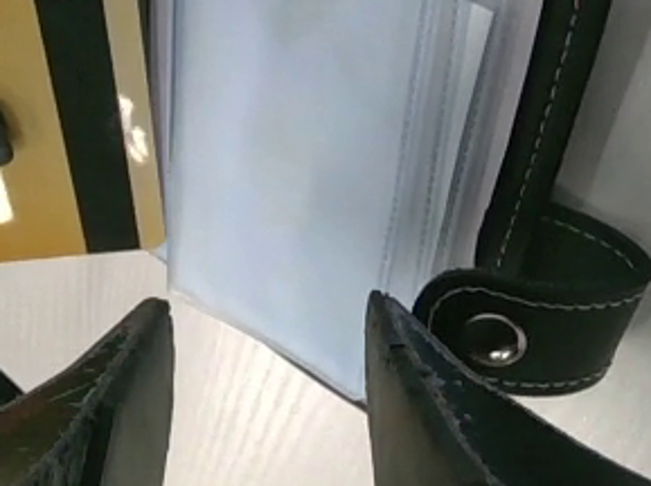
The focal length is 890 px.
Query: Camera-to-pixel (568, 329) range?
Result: 13.0 cm
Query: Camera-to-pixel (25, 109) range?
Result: 17.7 cm
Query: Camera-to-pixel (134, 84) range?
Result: 17.7 cm
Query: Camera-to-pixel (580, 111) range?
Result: 13.9 cm
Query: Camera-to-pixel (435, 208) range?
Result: 15.6 cm
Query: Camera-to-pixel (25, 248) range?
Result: 20.1 cm
